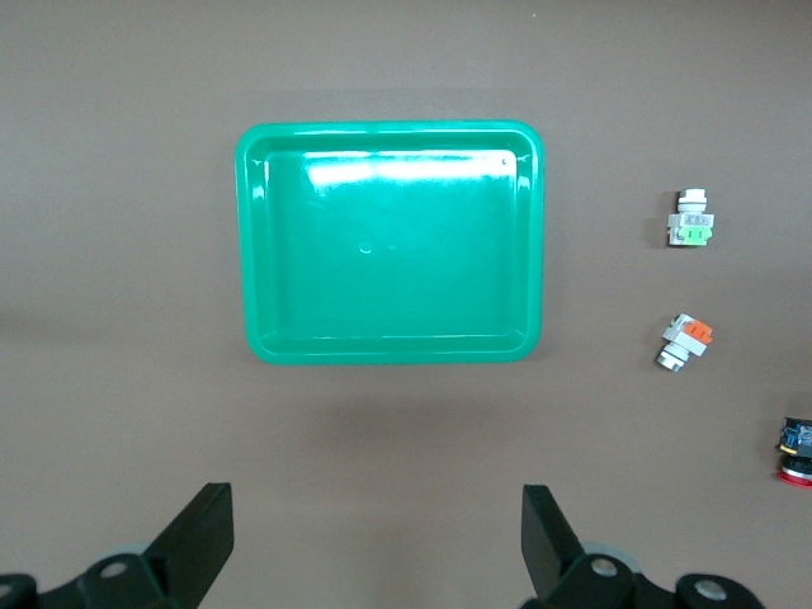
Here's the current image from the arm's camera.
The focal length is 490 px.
1. If the camera wanted to lean toward the green-faced, which way would it lean, left or right?
right
2. Which side of the frame should the arm head for if it wants to avoid the green-faced: left or right?
left
